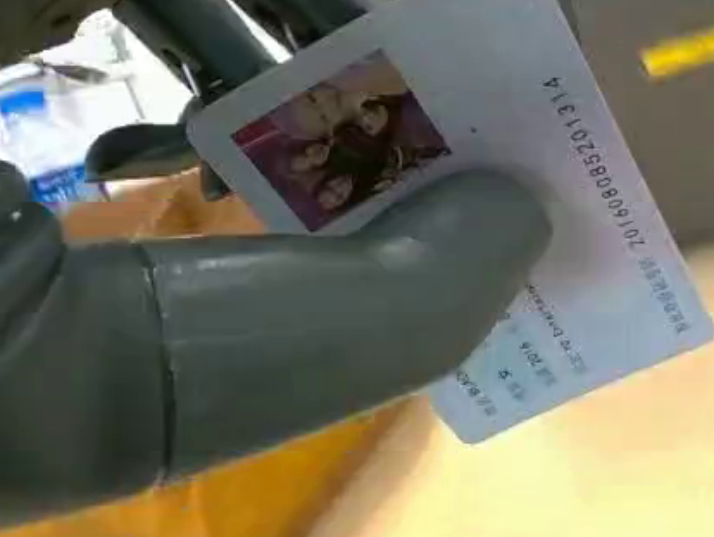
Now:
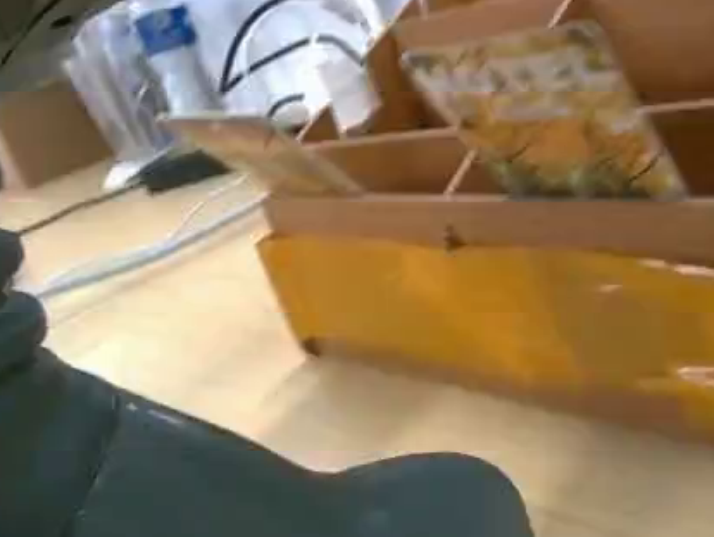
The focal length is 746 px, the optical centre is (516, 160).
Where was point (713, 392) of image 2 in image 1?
out of view
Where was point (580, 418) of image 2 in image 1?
out of view
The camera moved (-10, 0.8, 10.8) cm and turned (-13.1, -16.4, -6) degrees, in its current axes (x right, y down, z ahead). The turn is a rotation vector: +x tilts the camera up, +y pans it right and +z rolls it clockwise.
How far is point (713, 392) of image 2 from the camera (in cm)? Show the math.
Same point in image 1: out of view, so can't triangulate
Depth ≈ 18.1 cm
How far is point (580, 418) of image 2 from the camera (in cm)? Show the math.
Same point in image 1: out of view, so can't triangulate
Depth ≈ 21.5 cm
